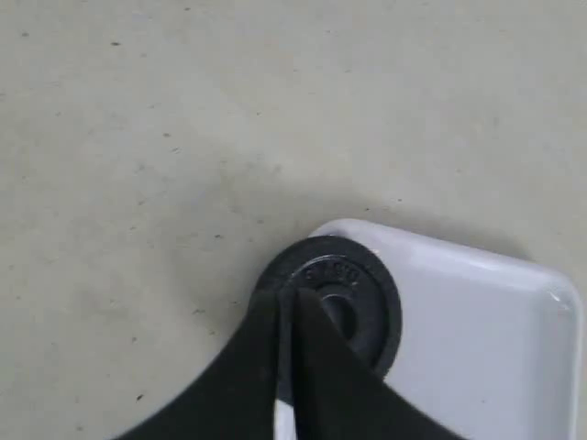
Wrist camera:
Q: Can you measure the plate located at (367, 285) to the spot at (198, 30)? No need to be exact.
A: 0.18 m
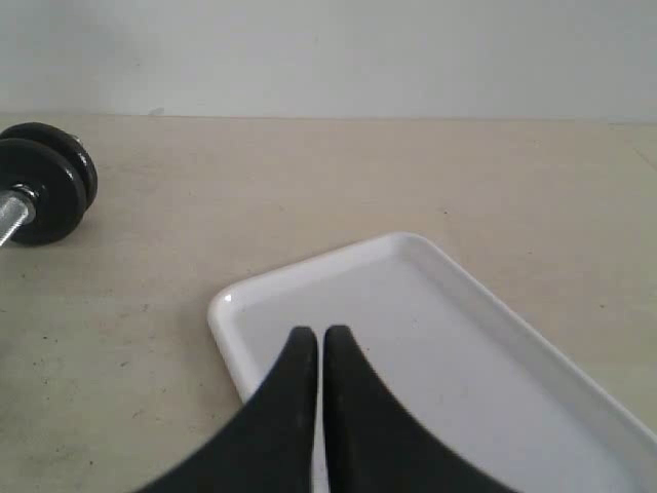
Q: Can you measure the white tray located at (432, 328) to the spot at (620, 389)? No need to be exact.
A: 0.12 m
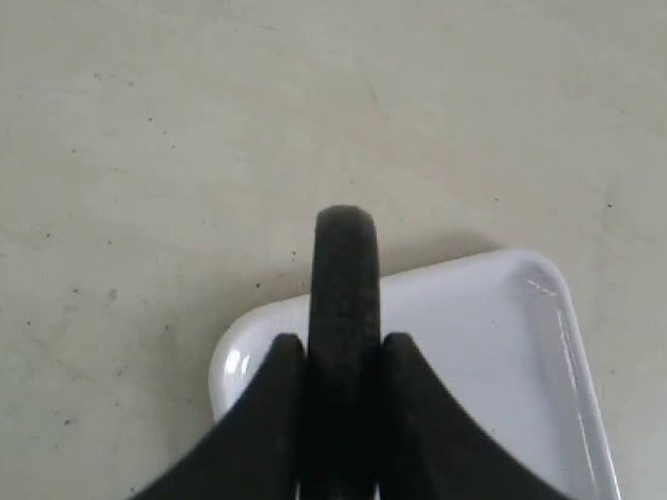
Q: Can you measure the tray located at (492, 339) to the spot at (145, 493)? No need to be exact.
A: 0.28 m
